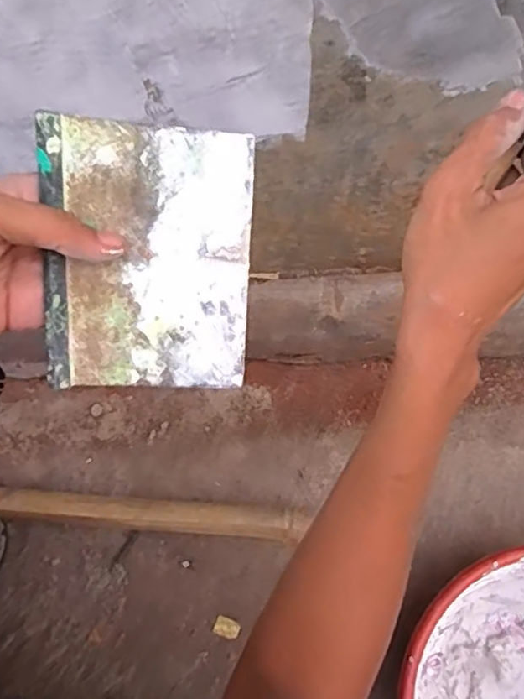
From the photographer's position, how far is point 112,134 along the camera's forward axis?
270 millimetres

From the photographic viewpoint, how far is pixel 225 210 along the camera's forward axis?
282mm

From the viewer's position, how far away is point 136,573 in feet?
1.95

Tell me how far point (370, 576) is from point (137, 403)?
0.40 meters

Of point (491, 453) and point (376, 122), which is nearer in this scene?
point (376, 122)

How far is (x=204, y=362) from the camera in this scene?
0.30 meters

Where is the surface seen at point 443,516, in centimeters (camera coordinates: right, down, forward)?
(18.6, 17.0, 58.2)

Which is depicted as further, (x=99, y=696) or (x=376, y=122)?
(x=99, y=696)

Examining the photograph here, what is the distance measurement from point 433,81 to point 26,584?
56.5 cm

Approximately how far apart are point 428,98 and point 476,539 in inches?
16.01

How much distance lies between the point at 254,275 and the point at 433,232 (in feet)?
1.16

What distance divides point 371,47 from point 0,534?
0.54 meters

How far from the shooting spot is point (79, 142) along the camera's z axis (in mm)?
270

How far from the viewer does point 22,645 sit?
588 mm

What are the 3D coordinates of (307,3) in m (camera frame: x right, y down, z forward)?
(0.027, -0.180, 0.325)

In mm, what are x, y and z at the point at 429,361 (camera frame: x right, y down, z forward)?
(78, 6, 267)

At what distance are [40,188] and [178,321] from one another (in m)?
0.08

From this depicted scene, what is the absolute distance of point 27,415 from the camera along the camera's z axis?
65.2 centimetres

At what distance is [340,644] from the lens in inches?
11.88

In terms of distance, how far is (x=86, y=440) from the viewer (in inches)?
25.06
